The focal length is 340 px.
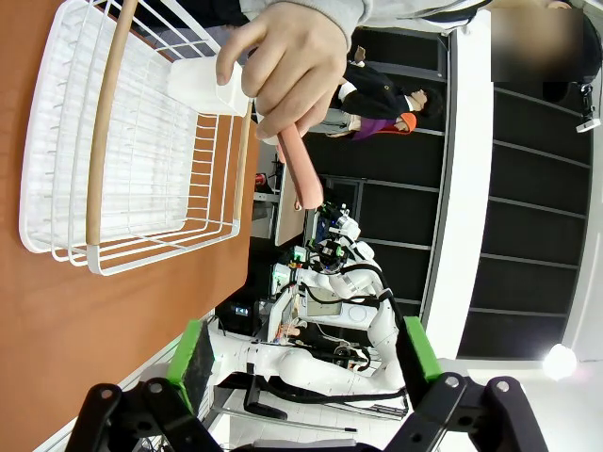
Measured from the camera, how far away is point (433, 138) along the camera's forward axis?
5078mm

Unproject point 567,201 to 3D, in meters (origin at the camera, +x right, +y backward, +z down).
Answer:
(4.494, -4.475, -0.491)

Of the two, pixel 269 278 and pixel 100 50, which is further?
pixel 269 278

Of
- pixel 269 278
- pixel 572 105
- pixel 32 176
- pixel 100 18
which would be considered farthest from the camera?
pixel 572 105

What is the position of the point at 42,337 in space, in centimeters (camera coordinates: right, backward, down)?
(-33.1, -33.4, 13.7)

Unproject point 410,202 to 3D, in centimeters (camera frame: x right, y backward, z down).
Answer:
(175.9, -526.2, -45.2)

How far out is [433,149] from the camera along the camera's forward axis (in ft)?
16.730

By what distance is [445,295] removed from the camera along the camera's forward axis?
5082 millimetres

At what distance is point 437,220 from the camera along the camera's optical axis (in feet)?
17.053

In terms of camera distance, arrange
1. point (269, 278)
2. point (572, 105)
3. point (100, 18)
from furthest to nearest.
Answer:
point (572, 105) → point (269, 278) → point (100, 18)

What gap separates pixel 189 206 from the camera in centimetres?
74.6

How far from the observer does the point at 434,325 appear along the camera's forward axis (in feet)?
17.031

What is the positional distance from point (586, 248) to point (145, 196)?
6.385 meters

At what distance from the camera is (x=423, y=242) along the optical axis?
5281 mm

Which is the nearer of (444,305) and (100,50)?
(100,50)

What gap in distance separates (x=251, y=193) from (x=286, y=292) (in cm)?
129.9

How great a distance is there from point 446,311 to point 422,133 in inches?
114.43

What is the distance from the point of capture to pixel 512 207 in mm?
4704

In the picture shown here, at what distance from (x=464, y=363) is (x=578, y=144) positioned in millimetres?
4255

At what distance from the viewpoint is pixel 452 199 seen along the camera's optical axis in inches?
193.26

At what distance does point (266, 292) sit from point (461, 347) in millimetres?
4376

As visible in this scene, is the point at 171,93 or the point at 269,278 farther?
the point at 269,278

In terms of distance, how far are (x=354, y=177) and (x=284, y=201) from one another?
3384mm
